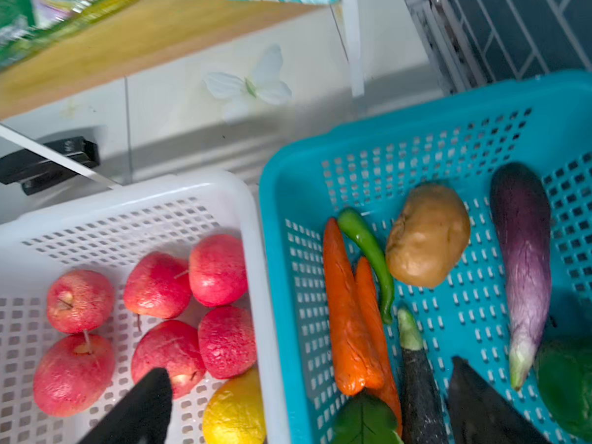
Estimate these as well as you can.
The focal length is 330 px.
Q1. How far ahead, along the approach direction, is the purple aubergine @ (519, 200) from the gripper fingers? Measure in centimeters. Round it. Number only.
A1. 18

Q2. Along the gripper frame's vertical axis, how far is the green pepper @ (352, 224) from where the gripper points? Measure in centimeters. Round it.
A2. down 8

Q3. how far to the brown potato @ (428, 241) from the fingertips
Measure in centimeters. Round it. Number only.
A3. 20

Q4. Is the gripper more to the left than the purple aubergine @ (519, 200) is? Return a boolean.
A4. true

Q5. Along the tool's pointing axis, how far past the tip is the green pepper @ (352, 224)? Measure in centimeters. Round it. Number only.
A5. 21

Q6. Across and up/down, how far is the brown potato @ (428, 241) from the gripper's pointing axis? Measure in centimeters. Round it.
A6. right 10; down 7

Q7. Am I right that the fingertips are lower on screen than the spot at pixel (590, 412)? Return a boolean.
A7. false

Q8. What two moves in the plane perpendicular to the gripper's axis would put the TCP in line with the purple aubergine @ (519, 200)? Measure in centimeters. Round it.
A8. right 19; down 4

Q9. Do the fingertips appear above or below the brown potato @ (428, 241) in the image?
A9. below

